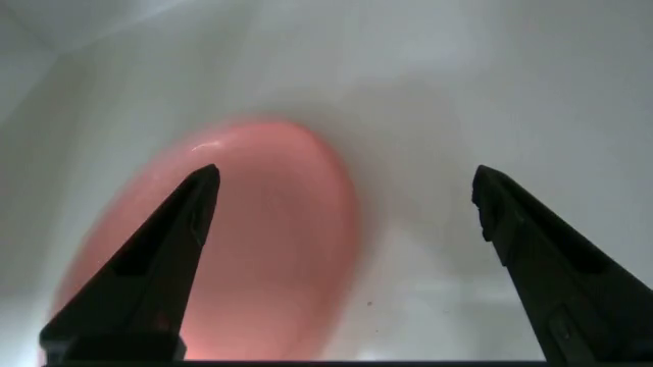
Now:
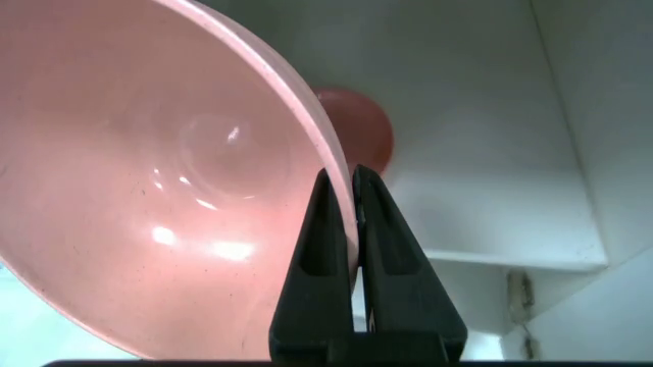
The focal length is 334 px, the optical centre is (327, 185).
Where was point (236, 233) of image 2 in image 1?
out of view
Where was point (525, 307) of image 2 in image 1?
out of view
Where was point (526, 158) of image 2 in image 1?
out of view
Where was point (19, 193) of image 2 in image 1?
out of view
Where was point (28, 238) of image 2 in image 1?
out of view
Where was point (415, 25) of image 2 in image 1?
out of view
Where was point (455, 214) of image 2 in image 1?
out of view
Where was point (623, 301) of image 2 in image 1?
out of view
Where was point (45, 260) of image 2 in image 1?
out of view
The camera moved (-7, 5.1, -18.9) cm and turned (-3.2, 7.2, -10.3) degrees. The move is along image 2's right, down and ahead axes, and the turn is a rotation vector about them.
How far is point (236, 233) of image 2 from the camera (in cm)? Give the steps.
Match in image 1: out of view, so can't triangulate
Depth by eye ≈ 15.8 cm
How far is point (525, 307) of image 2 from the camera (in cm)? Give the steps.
Match in image 1: out of view, so can't triangulate
Depth by eye ≈ 37.8 cm
